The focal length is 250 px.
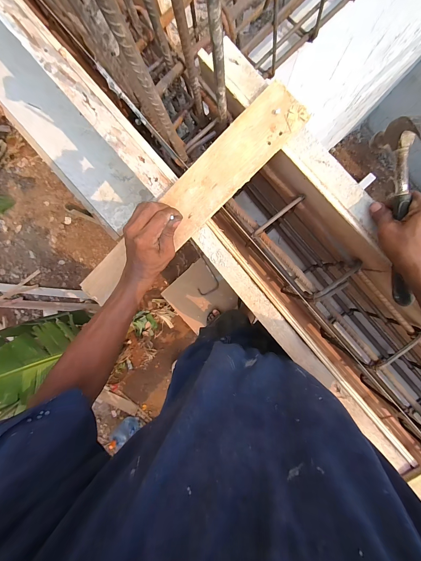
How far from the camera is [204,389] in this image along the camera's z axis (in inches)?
11.53

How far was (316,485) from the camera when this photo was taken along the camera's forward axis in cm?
20.5

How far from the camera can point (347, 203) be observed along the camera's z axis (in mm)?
371

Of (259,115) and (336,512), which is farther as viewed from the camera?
(259,115)

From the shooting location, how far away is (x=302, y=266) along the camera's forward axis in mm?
661

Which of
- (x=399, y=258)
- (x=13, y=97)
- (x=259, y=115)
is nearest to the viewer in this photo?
(x=399, y=258)

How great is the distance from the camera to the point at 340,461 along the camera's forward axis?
0.221 m

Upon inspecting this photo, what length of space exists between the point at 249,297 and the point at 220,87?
11.94 inches

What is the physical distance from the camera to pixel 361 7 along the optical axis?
690 mm

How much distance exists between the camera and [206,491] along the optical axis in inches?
7.44

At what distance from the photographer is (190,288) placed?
137.7 cm

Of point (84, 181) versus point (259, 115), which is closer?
point (259, 115)

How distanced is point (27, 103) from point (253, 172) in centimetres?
156.7

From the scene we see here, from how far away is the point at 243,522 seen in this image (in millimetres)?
176

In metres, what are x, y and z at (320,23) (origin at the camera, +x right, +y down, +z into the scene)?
(0.261, -0.612, 0.570)

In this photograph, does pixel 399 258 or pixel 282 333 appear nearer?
pixel 399 258

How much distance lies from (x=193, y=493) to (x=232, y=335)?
38.2 cm

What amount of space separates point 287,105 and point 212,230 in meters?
0.209

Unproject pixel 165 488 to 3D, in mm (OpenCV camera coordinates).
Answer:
(-33, 152, 185)

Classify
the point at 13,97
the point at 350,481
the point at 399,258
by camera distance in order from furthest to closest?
the point at 13,97
the point at 399,258
the point at 350,481

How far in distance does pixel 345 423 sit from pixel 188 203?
35.3cm

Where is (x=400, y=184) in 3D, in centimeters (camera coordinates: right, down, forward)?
(25.5, -12.9, 32.4)

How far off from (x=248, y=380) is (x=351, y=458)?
15.7cm
